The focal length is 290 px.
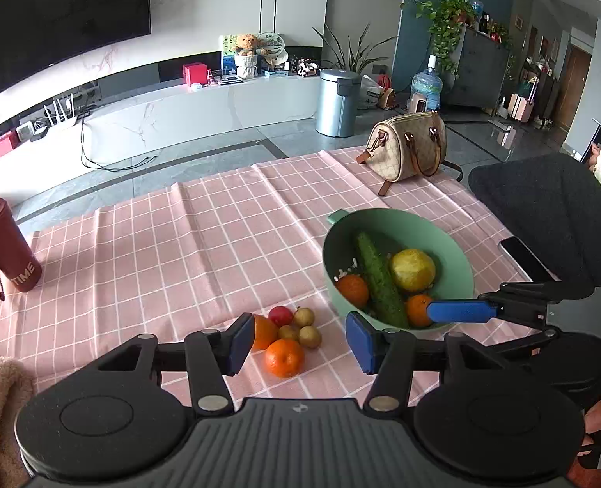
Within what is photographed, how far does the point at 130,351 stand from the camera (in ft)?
0.261

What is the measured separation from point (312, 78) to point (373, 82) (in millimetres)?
631

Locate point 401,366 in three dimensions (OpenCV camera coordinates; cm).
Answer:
(3.0, 3.7, 7.8)

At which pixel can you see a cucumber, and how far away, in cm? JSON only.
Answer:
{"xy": [380, 285], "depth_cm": 34.6}

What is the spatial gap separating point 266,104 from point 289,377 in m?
1.703

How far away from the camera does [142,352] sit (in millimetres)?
79

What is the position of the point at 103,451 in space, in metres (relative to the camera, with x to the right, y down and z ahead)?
(-0.037, 0.039, 0.034)

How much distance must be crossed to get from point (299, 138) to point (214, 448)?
1720 millimetres

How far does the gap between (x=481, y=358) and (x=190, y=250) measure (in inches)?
16.27

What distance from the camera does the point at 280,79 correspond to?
1.587 m

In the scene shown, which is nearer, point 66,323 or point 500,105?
point 66,323

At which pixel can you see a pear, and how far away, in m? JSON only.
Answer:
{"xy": [413, 270], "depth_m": 0.351}

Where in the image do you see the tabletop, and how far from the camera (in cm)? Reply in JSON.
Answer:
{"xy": [180, 243], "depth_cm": 43.2}

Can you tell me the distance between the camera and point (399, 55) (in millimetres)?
2066

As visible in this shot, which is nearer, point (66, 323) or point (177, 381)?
point (177, 381)

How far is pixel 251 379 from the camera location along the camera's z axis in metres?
0.293

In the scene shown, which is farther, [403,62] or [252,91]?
[403,62]

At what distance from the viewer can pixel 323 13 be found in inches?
61.72

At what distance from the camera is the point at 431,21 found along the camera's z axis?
186.8 cm

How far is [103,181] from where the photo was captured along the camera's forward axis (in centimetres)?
125.9
